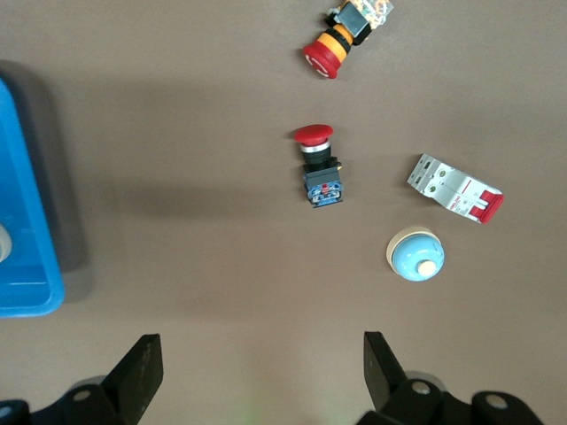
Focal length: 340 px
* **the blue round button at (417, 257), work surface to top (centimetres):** 4.1
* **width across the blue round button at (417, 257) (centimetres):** 5.8
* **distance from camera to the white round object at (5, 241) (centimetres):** 35.6
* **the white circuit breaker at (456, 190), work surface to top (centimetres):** 6.9
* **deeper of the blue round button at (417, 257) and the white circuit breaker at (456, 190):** blue round button
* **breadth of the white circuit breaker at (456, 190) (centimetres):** 3.5
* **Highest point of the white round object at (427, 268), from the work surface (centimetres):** 4.1
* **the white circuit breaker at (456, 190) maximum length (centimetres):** 8.7
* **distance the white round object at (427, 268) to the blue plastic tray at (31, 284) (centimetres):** 44.6
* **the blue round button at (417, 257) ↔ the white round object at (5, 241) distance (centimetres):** 44.3
